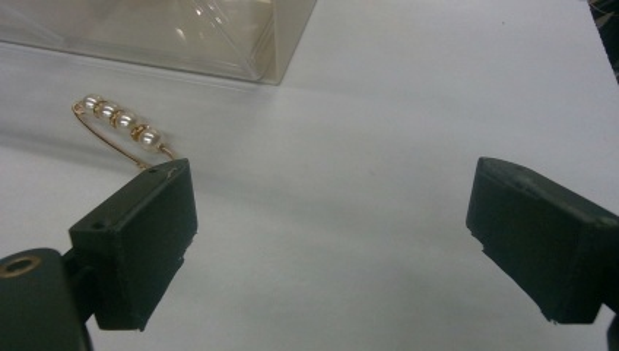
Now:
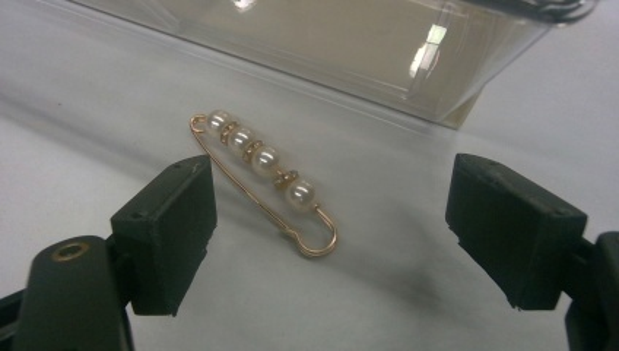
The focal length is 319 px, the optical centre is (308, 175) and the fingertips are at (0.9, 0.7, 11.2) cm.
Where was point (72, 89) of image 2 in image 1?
out of view
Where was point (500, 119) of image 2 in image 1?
[312, 73]
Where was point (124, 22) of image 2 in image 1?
[23, 47]
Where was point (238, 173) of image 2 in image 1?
[108, 136]
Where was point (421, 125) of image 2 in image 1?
[250, 86]
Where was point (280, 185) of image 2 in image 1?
[135, 136]
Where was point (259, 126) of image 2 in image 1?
[125, 102]
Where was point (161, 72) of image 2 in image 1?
[52, 77]
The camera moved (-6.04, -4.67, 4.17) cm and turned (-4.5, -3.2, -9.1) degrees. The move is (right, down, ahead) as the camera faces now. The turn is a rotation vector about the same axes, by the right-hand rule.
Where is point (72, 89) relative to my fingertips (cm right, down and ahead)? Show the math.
In image 1: out of view, so can't triangulate
Depth: about 14.0 cm
Right of the camera = (x - centre x) * depth / focal length = (72 - 308) * 14.0 / 319 = -10.4 cm
Down from the camera = (y - centre y) * depth / focal length = (89 - 175) * 14.0 / 319 = -3.8 cm
From the fingertips = (right, down, depth) - fingertips = (-10.4, -3.8, 14.0) - (0.9, 0.7, 11.2) = (-11.3, -4.5, 2.8) cm
Between the fingers? no
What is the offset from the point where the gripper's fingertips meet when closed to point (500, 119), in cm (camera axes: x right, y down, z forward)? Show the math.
In image 1: (312, 73)
Lens distortion: small
Without the rotation = (312, 73) rotated by (4.5, 3.2, 9.1) degrees = (349, 48)
Shift in x = 349 - 500 = -151 px
Pixels from centre = 349 - 308 = 41 px
Depth = (focal length * move right - pixels from centre * move ahead) / shift = (319 * (-6.04) - 41 * 4.17) / (-151) = (-1926.76 - 170.97) / (-151) = -2097.73 / (-151) = 13.9 cm
Right of the camera = (x - centre x) * depth / focal length = (500 - 308) * 13.9 / 319 = 8.4 cm
Down from the camera = (y - centre y) * depth / focal length = (119 - 175) * 13.9 / 319 = -2.4 cm
From the fingertips = (right, down, depth) - fingertips = (8.4, -2.4, 13.9) - (0.9, 0.7, 11.2) = (7.5, -3.1, 2.7) cm
Between the fingers? no
